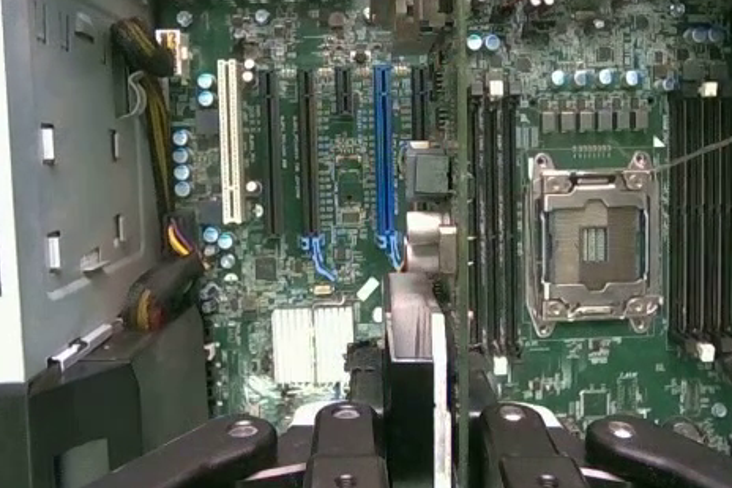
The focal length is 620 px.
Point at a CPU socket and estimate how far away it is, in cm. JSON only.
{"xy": [593, 253], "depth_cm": 34.5}
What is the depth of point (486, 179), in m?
0.341
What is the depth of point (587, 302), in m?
0.346
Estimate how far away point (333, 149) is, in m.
0.339
